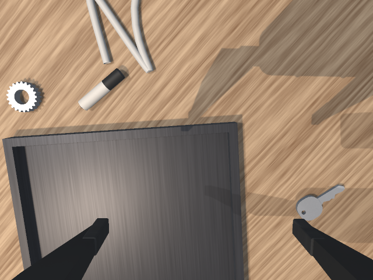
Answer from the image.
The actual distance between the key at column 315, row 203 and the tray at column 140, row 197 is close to 6 inches.
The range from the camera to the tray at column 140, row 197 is 10 inches.
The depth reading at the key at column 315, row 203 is 10 inches.
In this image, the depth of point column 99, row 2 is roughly 9 inches.
